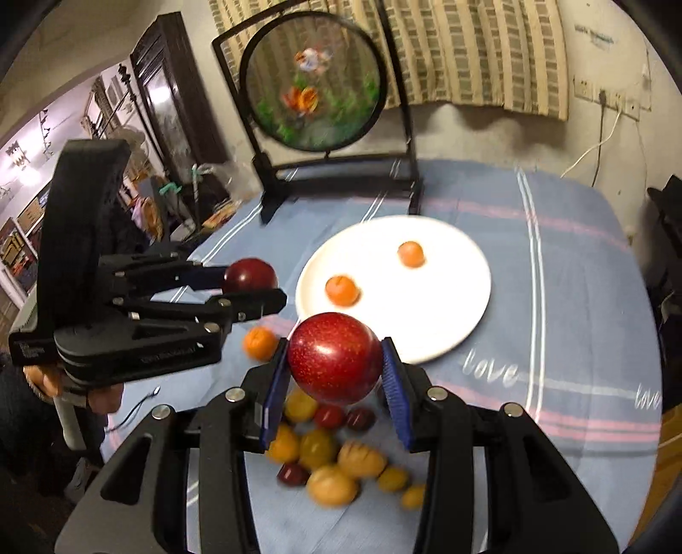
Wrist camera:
Point column 387, row 177 is at a depth of 18.8 inches.
The distance separating point column 251, row 292 and point column 405, row 318 is roughly 8.4 inches.
Point column 405, row 318 is at a depth of 12.4 inches.
Looking through the camera, point column 251, row 292 is about 6.1 inches away.
A string stretched from point column 231, row 115 to point column 314, row 203 would measure 47.8 inches.
From the viewpoint of this photo, point column 238, row 469 is 1.9 inches away.
